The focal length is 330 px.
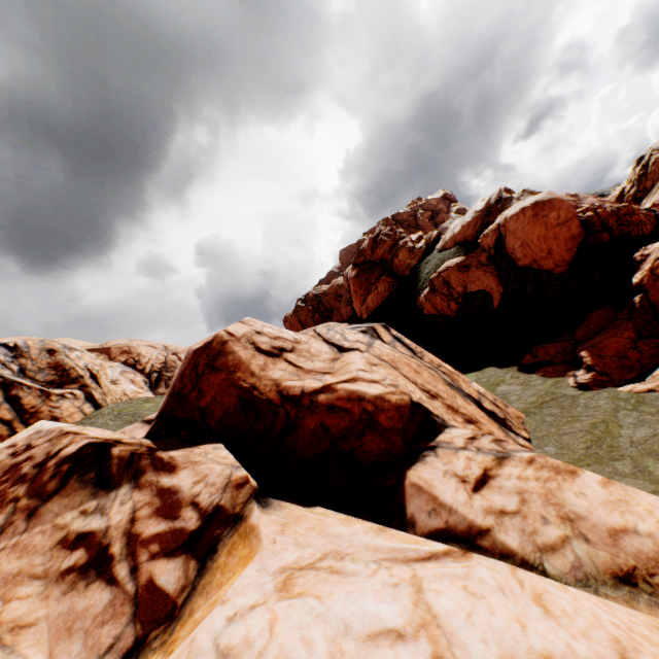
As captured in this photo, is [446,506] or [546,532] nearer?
[546,532]

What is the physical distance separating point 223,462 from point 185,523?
125 centimetres

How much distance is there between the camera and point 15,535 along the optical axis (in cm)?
538

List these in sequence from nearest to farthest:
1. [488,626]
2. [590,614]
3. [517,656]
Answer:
[517,656] < [488,626] < [590,614]

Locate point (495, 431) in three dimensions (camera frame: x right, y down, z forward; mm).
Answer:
(5824, 3588, 11539)

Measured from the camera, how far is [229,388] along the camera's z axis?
832cm

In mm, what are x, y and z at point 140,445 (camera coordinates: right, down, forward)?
(-4025, 2468, 7020)

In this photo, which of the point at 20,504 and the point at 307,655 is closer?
the point at 307,655

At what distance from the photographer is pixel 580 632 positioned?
9.12ft

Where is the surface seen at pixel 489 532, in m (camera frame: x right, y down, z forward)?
(2.81, 3.56, 5.77)

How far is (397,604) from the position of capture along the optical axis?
3.01 metres

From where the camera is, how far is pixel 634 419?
11.6 m

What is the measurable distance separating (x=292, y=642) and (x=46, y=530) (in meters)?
5.21

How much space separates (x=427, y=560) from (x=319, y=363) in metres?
6.79

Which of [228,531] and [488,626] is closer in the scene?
[488,626]

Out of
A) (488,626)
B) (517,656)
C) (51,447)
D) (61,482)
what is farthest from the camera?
(51,447)

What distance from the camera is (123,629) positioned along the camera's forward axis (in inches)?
171

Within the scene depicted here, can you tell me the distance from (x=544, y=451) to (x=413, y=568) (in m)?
11.0

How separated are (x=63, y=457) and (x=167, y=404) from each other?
8.56 ft

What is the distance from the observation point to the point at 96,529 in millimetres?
5402

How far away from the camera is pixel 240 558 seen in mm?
4781

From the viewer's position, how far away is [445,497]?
6.52m

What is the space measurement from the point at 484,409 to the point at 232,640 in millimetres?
12011
